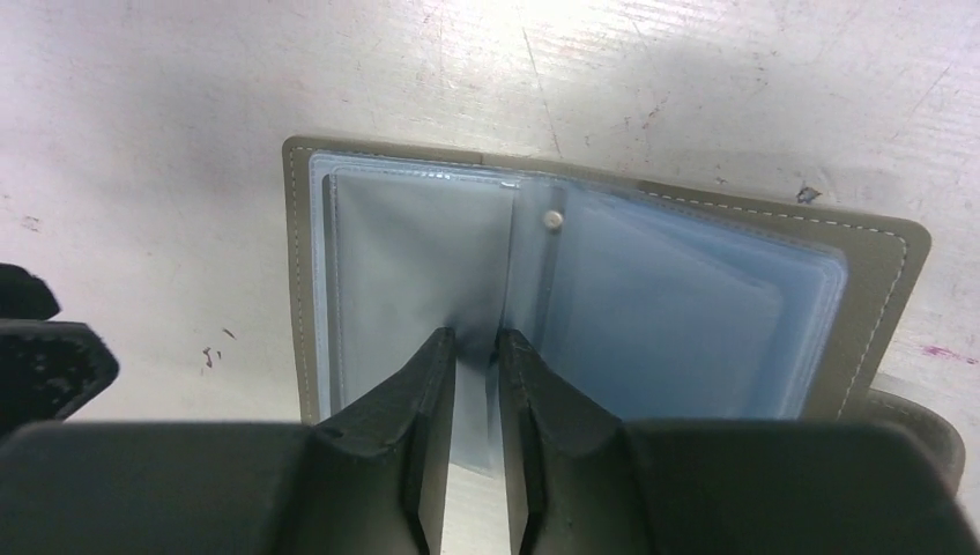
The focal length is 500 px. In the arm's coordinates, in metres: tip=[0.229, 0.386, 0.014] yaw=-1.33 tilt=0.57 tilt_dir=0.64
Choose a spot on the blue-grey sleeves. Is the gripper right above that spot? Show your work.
Blue-grey sleeves: at (405, 266)
Spot straight below the gripper: (476, 338)
Gap right in the picture ≈ -0.022 m
Gap up in the picture ≈ 0.020 m
Picture right, in the arm's axes = (cos(yaw), sin(yaw)) = (cos(-1.33), sin(-1.33)) = (0.238, -0.971)
Picture up, in the arm's axes = (-sin(yaw), cos(yaw)) = (0.971, 0.238)
Move = gap right * picture right + gap up * picture up = -0.022 * (0.238, -0.971) + 0.020 * (0.971, 0.238) = (0.014, 0.026) m
Target = tip + move = (0.229, 0.386) + (0.014, 0.026) = (0.243, 0.412) m
Distance to move = sqrt(0.014^2 + 0.026^2) = 0.030 m
Lined up (within 0.02 m)? 0.030 >= 0.02, so no
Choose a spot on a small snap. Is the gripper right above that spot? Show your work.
Small snap: at (555, 217)
Spot straight below the gripper: (476, 338)
Gap right in the picture ≈ 0.021 m
Gap up in the picture ≈ 0.037 m
Picture right, in the arm's axes = (cos(yaw), sin(yaw)) = (cos(-1.33), sin(-1.33)) = (0.238, -0.971)
Picture up, in the arm's axes = (-sin(yaw), cos(yaw)) = (0.971, 0.238)
Move = gap right * picture right + gap up * picture up = 0.021 * (0.238, -0.971) + 0.037 * (0.971, 0.238) = (0.041, -0.012) m
Target = tip + move = (0.229, 0.386) + (0.041, -0.012) = (0.270, 0.374) m
Distance to move = sqrt(0.041^2 + (-0.012)^2) = 0.043 m
Lined up (within 0.02 m)? 0.043 >= 0.02, so no
